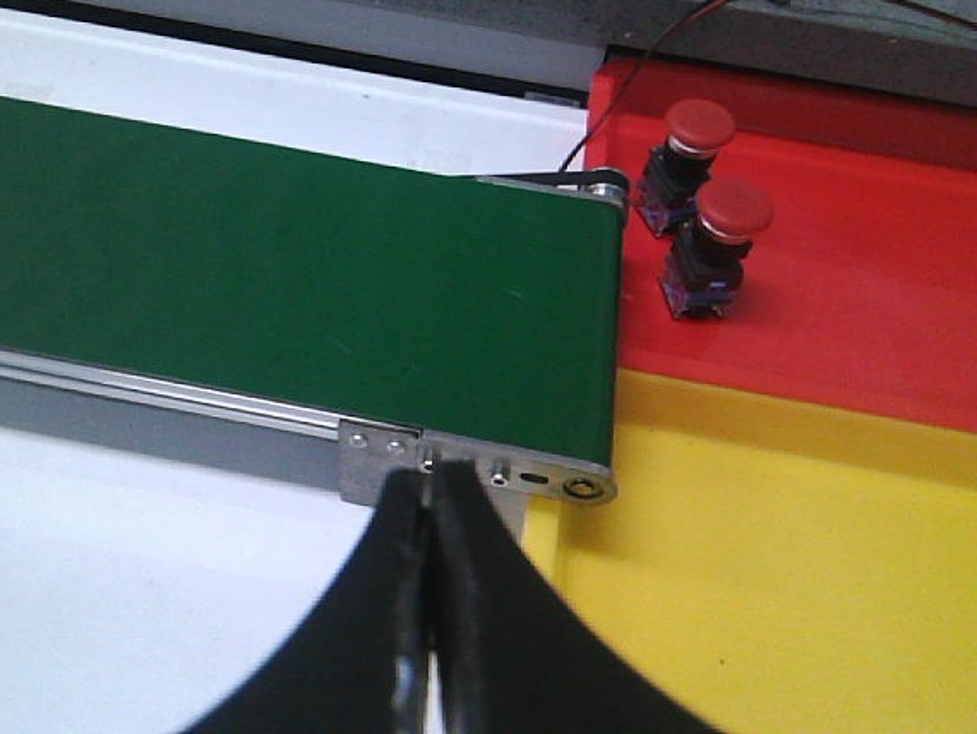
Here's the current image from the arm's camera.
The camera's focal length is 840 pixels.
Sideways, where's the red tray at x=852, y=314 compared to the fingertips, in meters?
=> right: 0.237 m
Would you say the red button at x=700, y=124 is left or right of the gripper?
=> right
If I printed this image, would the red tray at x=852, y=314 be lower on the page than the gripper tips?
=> no
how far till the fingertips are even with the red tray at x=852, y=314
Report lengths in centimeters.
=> 35.1 cm
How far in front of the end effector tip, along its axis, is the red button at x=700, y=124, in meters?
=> 0.366 m
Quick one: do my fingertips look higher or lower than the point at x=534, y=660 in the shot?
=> higher
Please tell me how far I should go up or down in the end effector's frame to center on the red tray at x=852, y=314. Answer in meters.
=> down: 0.104 m
